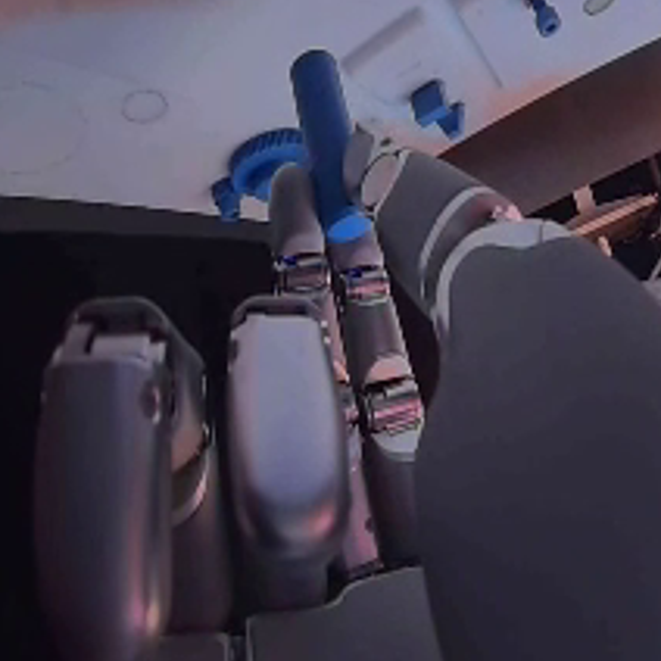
If I drew a straight line from the spot at (615, 29) to the spot at (631, 38), how long would it be? Answer in m. Roughly is fine.
0.03 m.
What distance is there between the spot at (590, 17) and the spot at (578, 4)? Answer in m. Roughly is fine.
0.02 m.
Give the depth of the spot at (631, 38) relative to the camera. Answer in m. Roughly is fine.
0.23 m.
Does the spot at (578, 4) lie beyond 0.4 m of the camera? Yes or no?
No.
